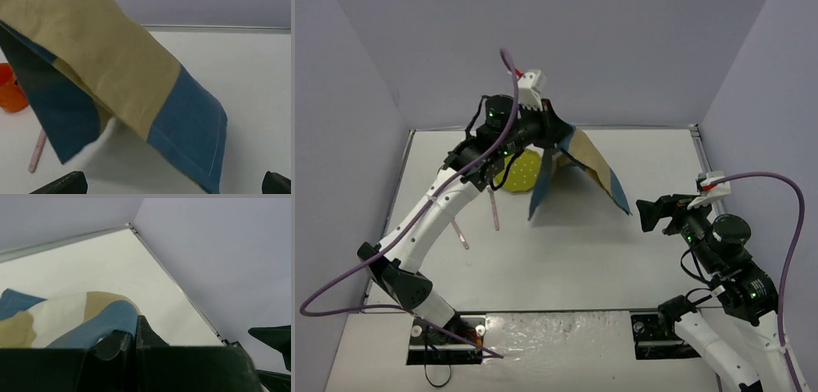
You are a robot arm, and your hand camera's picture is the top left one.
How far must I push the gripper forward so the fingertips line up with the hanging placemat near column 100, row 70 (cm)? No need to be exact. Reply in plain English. In the pointing direction, the distance still to close between the jaws and the hanging placemat near column 100, row 70 is 14 centimeters.
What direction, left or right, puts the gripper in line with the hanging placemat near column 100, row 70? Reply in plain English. The hanging placemat near column 100, row 70 lies to the gripper's left.
